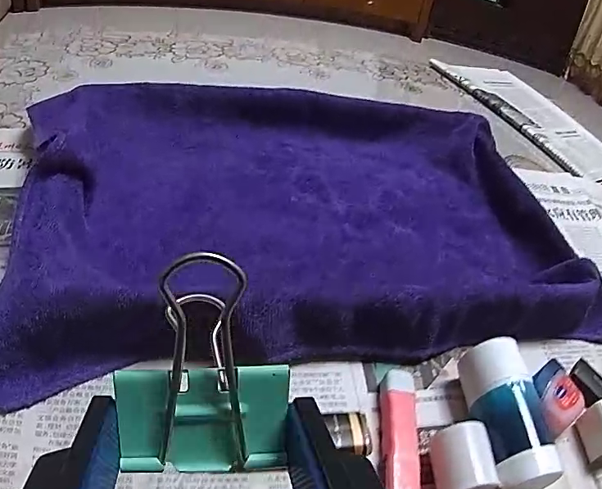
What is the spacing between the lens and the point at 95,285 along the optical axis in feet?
0.66

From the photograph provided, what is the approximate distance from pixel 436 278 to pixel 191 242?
0.495 feet

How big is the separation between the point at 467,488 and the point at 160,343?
14.9cm

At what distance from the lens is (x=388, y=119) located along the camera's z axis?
410 millimetres

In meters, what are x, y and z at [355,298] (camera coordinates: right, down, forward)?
(0.026, 0.025, 0.232)

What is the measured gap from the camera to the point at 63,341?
19.7 cm

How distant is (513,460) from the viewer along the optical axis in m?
0.20

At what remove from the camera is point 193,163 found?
0.34m

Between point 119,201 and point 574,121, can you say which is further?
point 574,121

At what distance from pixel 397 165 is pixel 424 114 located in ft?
0.20

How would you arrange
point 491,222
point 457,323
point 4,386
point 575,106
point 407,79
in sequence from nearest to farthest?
1. point 4,386
2. point 457,323
3. point 491,222
4. point 407,79
5. point 575,106

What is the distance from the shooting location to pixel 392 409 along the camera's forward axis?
22.2 centimetres

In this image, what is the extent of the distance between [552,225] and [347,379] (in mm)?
204

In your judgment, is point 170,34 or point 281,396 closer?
point 281,396

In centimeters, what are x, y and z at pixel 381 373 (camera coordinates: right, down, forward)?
(4.2, 6.4, 24.9)

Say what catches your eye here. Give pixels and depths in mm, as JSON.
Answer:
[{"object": "teal binder clip", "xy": [202, 419], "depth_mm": 109}, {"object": "purple towel", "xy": [292, 222], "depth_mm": 314}, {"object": "pink pen", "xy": [399, 436], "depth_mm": 211}]

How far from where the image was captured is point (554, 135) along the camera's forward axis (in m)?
0.58

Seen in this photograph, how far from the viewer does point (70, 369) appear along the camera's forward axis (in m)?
0.20
